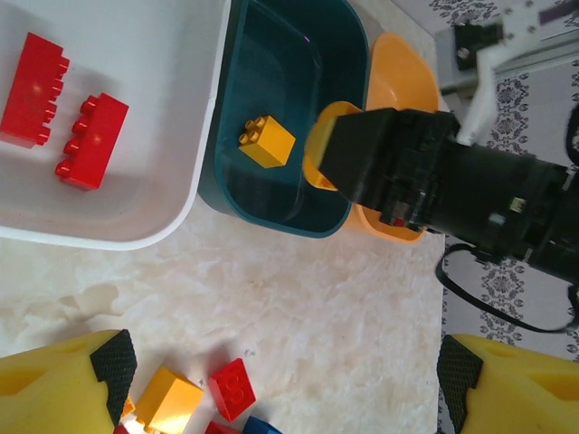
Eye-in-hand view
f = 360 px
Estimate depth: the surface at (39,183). 240 mm
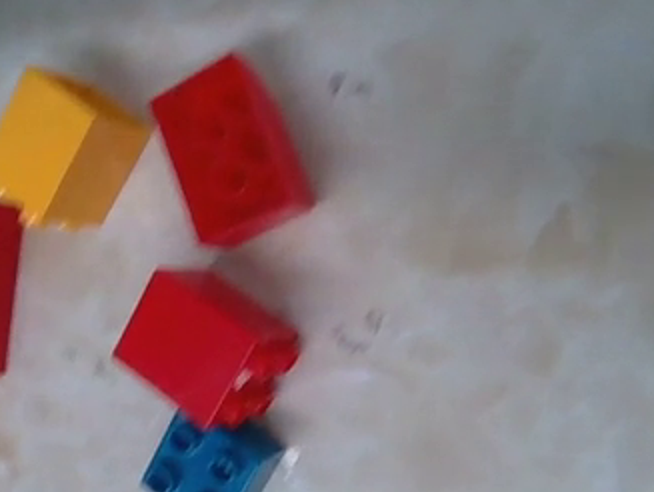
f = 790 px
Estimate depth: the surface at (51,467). 275 mm
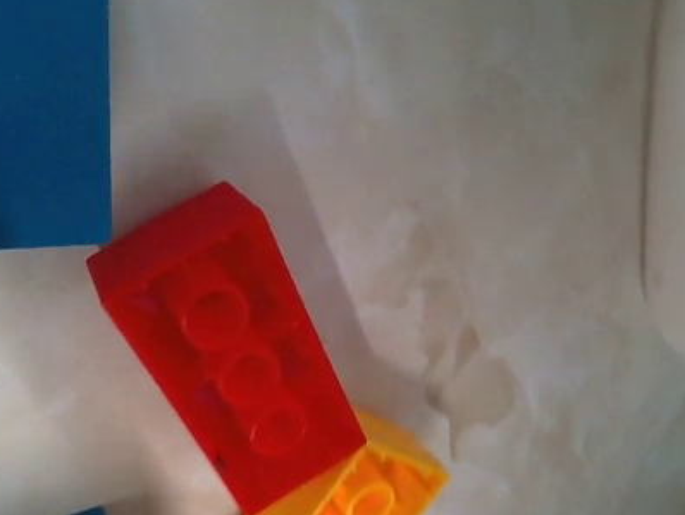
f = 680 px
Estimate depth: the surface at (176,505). 162 mm
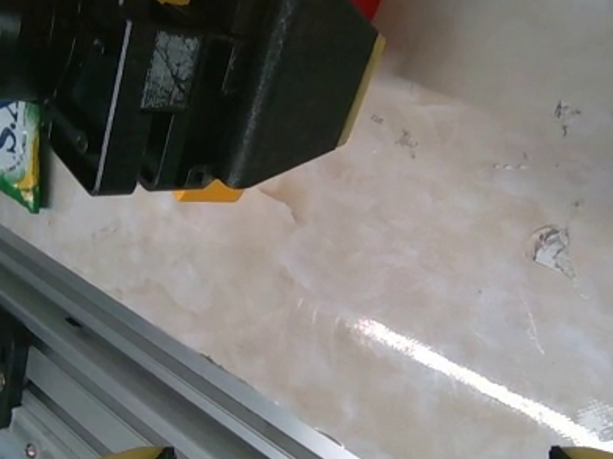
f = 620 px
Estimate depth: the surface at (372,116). 228 mm
